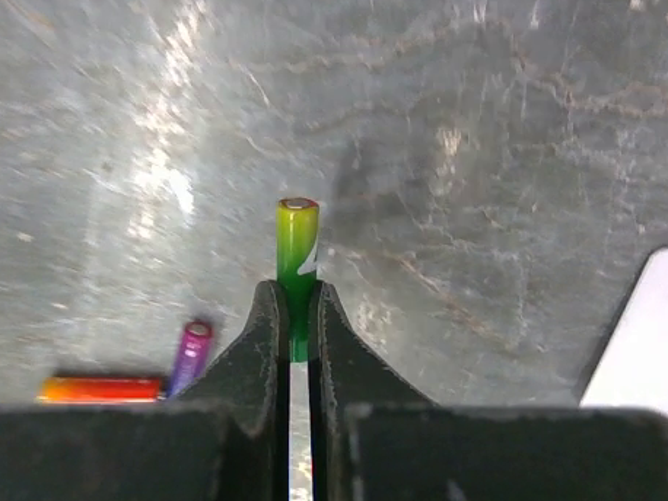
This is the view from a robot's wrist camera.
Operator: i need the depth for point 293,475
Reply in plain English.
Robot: Close to 20.7 cm.
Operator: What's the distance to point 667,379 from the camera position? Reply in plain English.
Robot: About 17.8 cm.
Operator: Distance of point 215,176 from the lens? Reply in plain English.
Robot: Its depth is about 16.9 cm.
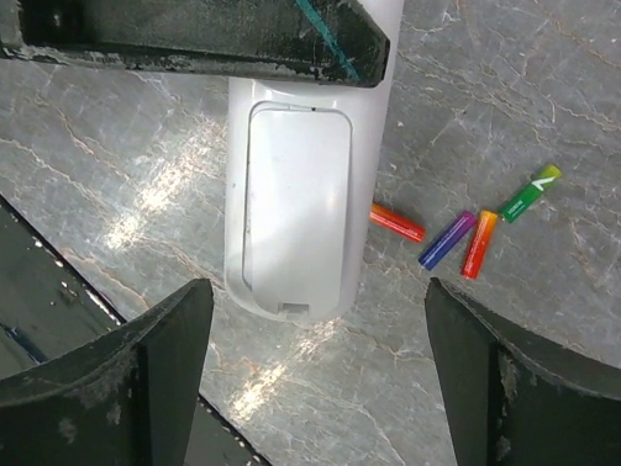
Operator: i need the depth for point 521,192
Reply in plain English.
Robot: Close to 28.9 cm.
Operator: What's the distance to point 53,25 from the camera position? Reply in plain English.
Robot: About 10.7 cm.
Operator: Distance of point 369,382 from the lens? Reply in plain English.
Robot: Its depth is about 31.8 cm.
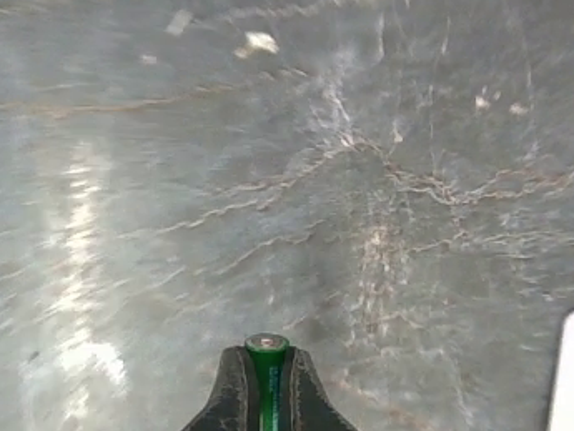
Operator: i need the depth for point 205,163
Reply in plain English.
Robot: Close to 19.1 cm.
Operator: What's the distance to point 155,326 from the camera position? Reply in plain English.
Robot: About 19.6 cm.
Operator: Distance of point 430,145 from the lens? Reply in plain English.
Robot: Its depth is about 19.0 cm.
